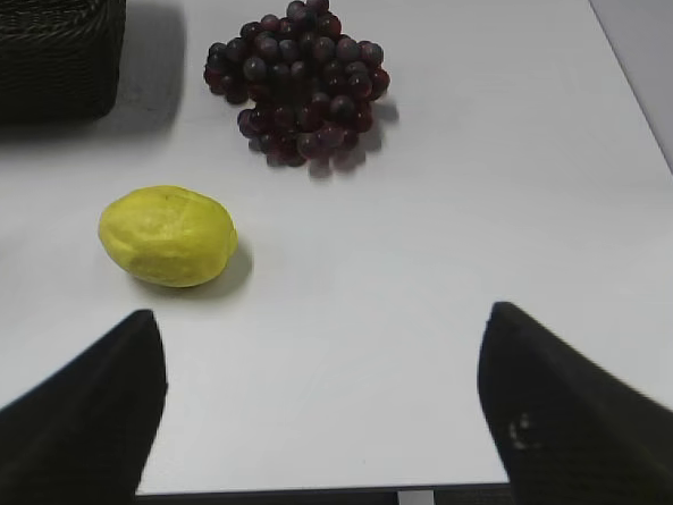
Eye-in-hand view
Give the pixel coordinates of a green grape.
I don't see the green grape anywhere in the frame.
Find a grape. Give the pixel, then the depth in centimetres.
302,81, 42.8 centimeters
Of the surface at 474,27 and the surface at 187,208, which sits deeper in the scene? Answer in a sentence.
When the surface at 474,27 and the surface at 187,208 are compared by camera distance, the farther is the surface at 474,27.
